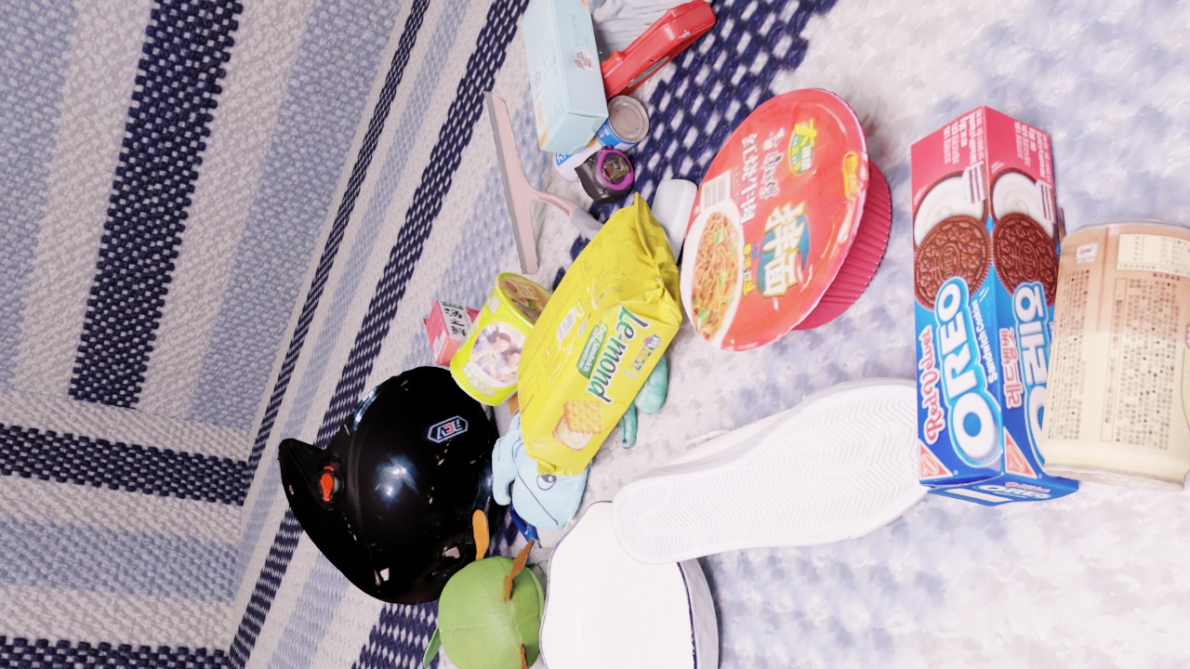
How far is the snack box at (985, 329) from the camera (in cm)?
46.0
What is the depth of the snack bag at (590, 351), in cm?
79.5
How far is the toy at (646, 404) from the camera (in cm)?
78.8
